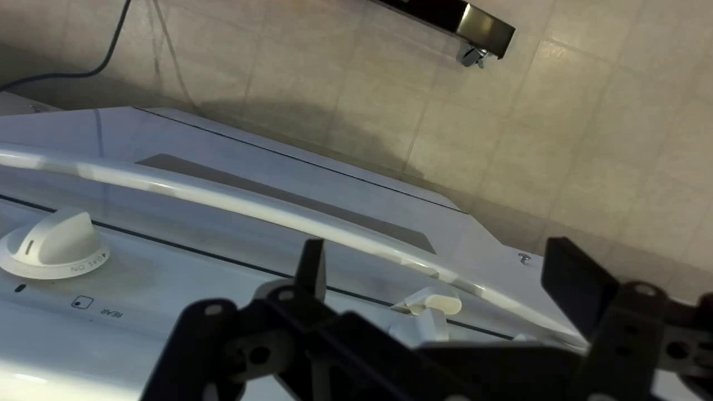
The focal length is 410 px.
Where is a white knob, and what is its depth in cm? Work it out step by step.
Pixel: (53, 249)
Edges: (38, 222), (63, 277)
Apparent span = √((63 - 38)² + (277 - 222)²) = 60 px
True span ≈ 3.6 cm
Depth = focal length × true span / apparent span = 410 × 3.6 / 60 = 24.6 cm
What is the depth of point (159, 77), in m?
1.073
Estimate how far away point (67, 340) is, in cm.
21.6
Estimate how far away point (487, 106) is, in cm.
113.4
